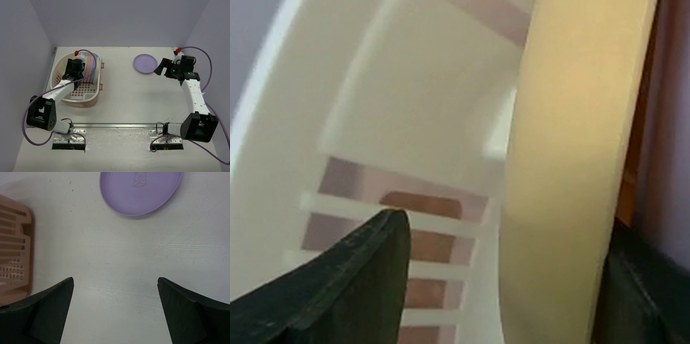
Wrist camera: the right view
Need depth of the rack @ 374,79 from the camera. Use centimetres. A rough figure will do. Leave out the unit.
25

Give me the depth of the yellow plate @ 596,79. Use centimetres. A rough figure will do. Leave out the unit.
11

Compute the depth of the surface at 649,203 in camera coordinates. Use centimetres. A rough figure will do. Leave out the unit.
12

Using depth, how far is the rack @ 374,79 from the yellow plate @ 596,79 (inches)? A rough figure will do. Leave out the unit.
6

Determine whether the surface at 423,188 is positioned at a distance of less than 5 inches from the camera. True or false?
false

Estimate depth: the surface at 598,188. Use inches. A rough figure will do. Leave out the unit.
4

